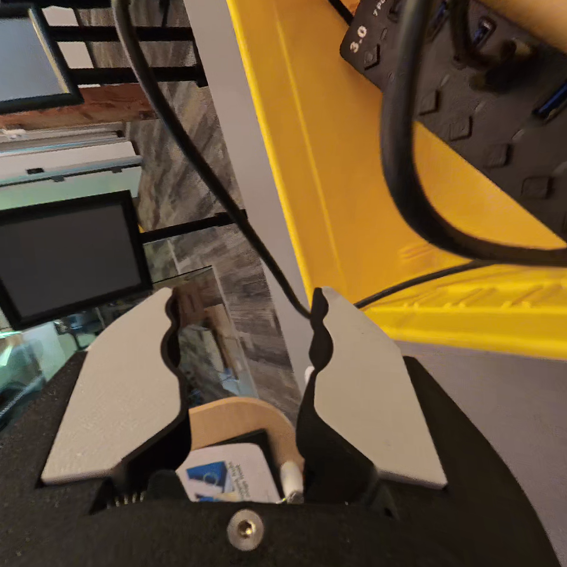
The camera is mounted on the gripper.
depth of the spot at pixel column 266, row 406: 23.3 centimeters.
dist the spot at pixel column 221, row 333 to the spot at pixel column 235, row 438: 300.9 centimeters.
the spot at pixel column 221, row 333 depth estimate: 314.0 centimeters.
